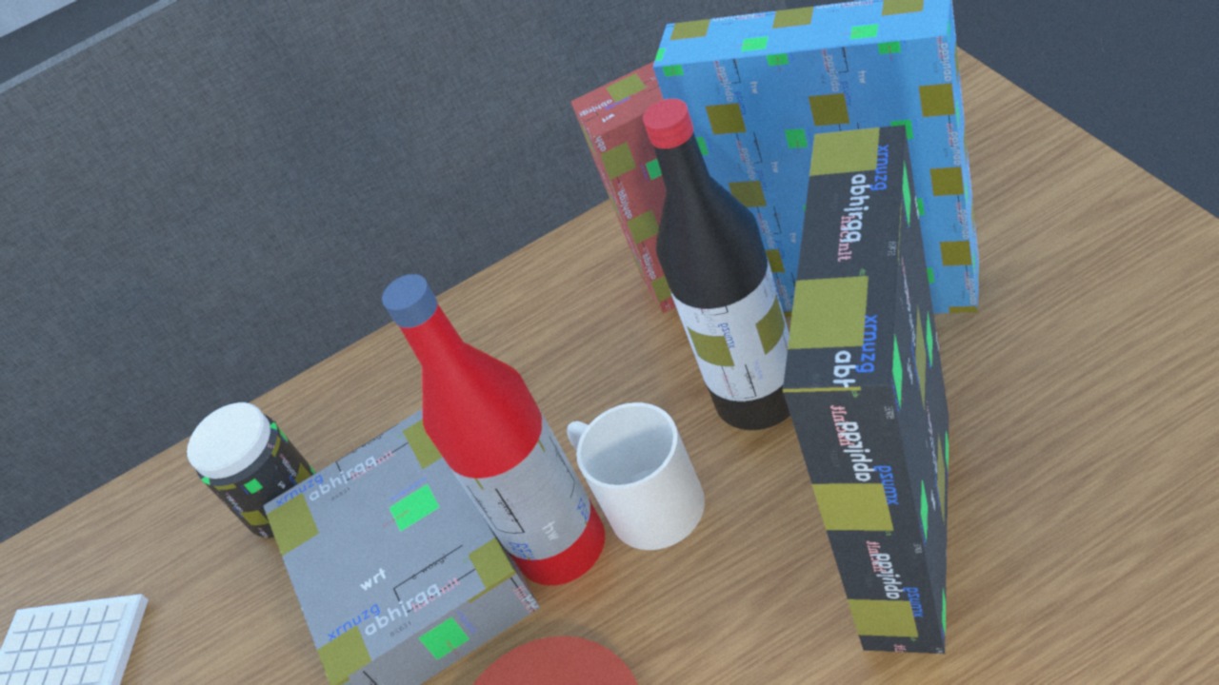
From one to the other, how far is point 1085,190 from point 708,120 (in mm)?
371

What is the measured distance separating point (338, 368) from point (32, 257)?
0.451 m

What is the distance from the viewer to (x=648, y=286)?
3.631 feet

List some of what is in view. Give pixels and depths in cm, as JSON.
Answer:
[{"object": "box", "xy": [826, 87], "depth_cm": 83.7}, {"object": "jar", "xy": [246, 462], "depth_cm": 97.7}]

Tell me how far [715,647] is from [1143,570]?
295 millimetres

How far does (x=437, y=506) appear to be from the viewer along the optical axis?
93.9 centimetres

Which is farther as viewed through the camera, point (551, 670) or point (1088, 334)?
point (1088, 334)

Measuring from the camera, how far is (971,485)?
87.7 cm

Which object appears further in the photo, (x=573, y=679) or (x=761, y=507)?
(x=761, y=507)

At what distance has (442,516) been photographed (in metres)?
0.932

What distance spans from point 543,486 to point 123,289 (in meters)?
0.808

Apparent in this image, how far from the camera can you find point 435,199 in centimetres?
154.1

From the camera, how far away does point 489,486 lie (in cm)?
83.0

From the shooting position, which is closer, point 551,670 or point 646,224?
point 551,670

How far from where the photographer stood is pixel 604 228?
46.74 inches

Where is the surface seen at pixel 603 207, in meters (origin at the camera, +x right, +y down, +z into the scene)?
(-0.006, -0.137, 1.209)

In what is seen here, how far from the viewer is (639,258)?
1.049 meters

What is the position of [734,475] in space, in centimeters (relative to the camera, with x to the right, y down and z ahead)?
(10.0, 10.6, 94.6)
